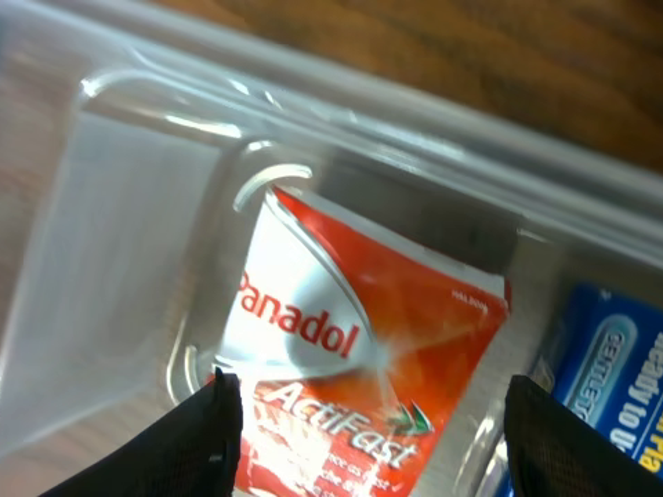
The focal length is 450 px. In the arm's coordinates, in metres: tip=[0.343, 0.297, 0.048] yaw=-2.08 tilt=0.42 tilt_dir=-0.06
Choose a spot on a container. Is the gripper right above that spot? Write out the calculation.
Container: pixel (87, 207)
Spot straight below the gripper: (386, 383)
Gap right in the image ≈ -0.076 m
Gap up in the image ≈ 0.044 m
Image right, in the arm's axes = (cos(yaw), sin(yaw)) = (cos(-2.08), sin(-2.08)) = (-0.487, -0.873)
Image up, in the arm's axes = (-sin(yaw), cos(yaw)) = (0.873, -0.487)
Move = gap right × image right + gap up × image up = -0.076 × (-0.487, -0.873) + 0.044 × (0.873, -0.487) = (0.075, 0.045) m
New position = tip + move = (0.343, 0.297) + (0.075, 0.045) = (0.418, 0.342) m
Distance to move = √(0.075² + 0.045²) = 0.087 m
Lined up (within 0.02 m)? 0.087 ≥ 0.02, so no
